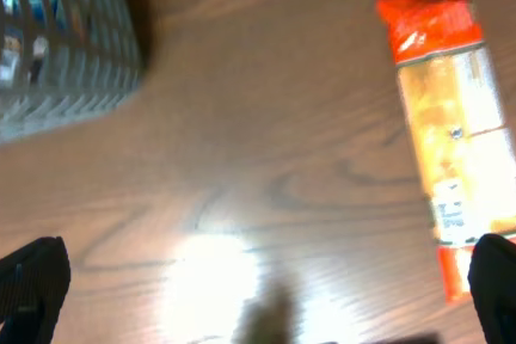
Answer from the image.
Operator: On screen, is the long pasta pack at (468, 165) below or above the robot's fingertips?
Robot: above
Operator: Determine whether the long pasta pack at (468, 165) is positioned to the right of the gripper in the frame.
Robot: yes
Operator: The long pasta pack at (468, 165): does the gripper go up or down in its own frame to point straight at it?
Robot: down
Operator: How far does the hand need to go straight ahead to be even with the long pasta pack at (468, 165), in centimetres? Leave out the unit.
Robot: 24.2
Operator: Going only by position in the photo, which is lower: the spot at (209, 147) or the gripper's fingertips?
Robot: the gripper's fingertips
